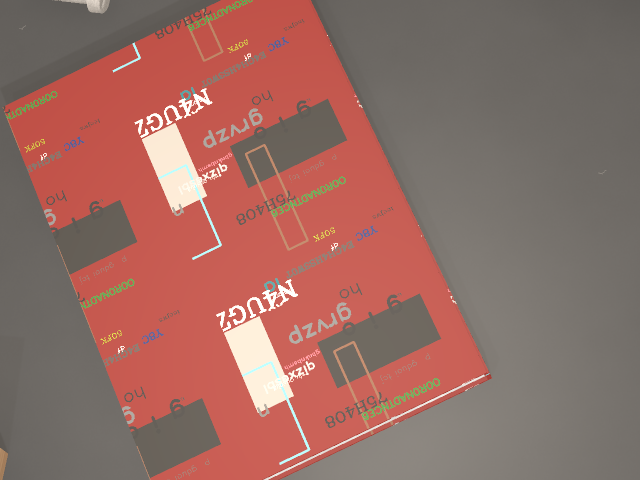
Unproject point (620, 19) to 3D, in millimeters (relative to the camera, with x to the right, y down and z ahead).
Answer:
(139, -102, 1016)

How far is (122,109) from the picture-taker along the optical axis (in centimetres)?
104.6

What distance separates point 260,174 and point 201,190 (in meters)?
0.029

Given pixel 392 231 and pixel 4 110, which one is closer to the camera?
pixel 392 231

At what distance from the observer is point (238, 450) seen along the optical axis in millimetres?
972

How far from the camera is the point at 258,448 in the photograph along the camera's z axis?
970mm

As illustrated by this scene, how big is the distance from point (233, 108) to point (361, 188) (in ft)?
0.252

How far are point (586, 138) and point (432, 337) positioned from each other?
11.8 centimetres

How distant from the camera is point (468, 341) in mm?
966

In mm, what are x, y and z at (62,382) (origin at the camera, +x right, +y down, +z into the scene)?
(-119, 66, 1013)

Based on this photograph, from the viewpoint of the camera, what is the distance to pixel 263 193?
1014 millimetres

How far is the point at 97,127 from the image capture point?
104.5cm

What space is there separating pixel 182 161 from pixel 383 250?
109 mm

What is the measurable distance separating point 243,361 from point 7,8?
234 mm

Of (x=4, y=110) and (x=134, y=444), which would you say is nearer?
(x=134, y=444)

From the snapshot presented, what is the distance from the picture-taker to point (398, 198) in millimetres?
998

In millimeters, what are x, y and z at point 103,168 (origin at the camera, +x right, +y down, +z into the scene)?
(-102, -34, 1037)

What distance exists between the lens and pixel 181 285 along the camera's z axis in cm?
100.6

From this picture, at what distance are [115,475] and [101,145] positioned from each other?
6.29 inches

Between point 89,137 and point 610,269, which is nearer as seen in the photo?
point 610,269

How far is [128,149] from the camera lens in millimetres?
1038
